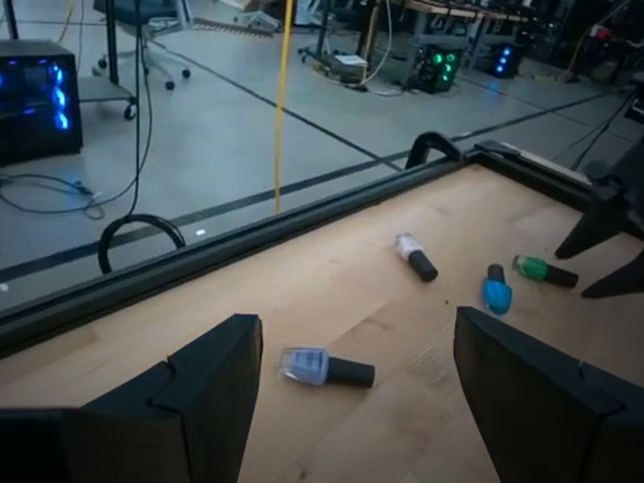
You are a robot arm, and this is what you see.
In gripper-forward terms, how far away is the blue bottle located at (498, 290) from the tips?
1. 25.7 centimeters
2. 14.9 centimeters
1
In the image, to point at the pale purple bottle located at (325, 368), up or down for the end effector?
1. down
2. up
1
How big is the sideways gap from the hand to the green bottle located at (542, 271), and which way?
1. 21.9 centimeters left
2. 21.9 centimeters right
2
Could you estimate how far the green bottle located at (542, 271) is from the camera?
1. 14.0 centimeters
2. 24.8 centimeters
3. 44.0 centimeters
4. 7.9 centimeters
3
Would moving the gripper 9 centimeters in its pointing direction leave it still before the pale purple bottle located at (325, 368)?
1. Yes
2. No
1
